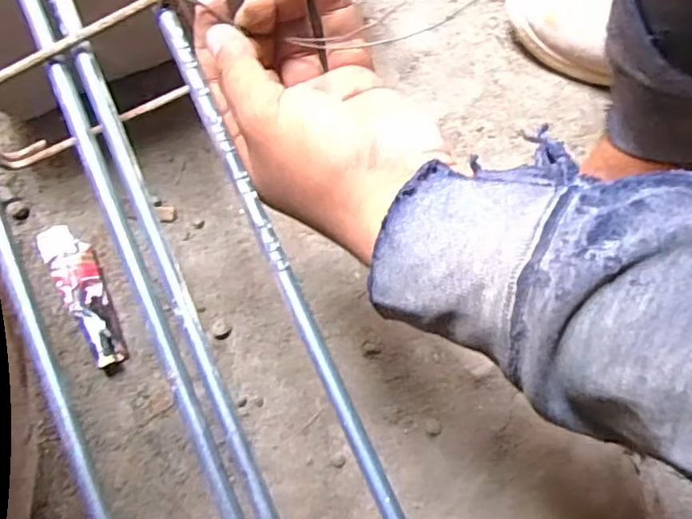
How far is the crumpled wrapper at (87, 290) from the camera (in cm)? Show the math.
Endpoints: (52, 226), (118, 370)
Actual size ≈ 11.2 cm
Size in the image = √((118 − 52)² + (370 − 226)²) = 158 px
Focal length ≈ 630 px
Depth = focal length × actual size / size in the image = 630 × 11.2 / 158 = 44.7 cm
